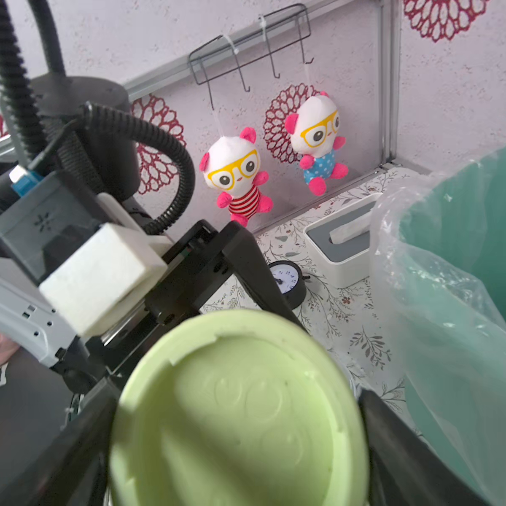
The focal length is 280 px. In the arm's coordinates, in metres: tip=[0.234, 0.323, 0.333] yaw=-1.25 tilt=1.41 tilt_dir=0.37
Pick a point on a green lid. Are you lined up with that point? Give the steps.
Green lid: at (238, 427)
Spot straight below the gripper: (239, 409)
Offset right in the image ≈ 0.003 m
Offset up in the image ≈ -0.010 m
Image right, in the arm's axes = (cos(yaw), sin(yaw)) = (cos(-1.25), sin(-1.25)) = (0.315, -0.949)
Image up, in the arm's axes = (-sin(yaw), cos(yaw)) = (0.949, 0.315)
Move = offset right × image right + offset up × image up = 0.003 × (0.315, -0.949) + (-0.010) × (0.949, 0.315) = (-0.009, -0.006) m
Target = tip + move = (0.234, 0.323) + (-0.009, -0.006) = (0.225, 0.317) m
Distance to move = √((-0.009)² + (-0.006)²) = 0.011 m
Lined up (within 0.02 m)? 0.011 < 0.02, so yes
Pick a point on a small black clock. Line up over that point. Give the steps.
Small black clock: at (286, 273)
Spot straight below the gripper: (239, 409)
Offset right in the image ≈ 0.009 m
Offset up in the image ≈ 0.356 m
Image right, in the arm's axes = (cos(yaw), sin(yaw)) = (cos(-1.25), sin(-1.25)) = (0.315, -0.949)
Image up, in the arm's axes = (-sin(yaw), cos(yaw)) = (0.949, 0.315)
Move = offset right × image right + offset up × image up = 0.009 × (0.315, -0.949) + 0.356 × (0.949, 0.315) = (0.341, 0.104) m
Target = tip + move = (0.234, 0.323) + (0.341, 0.104) = (0.575, 0.427) m
Distance to move = √(0.341² + 0.104²) = 0.357 m
Lined up before moving (within 0.02 m)? 0.357 ≥ 0.02, so no
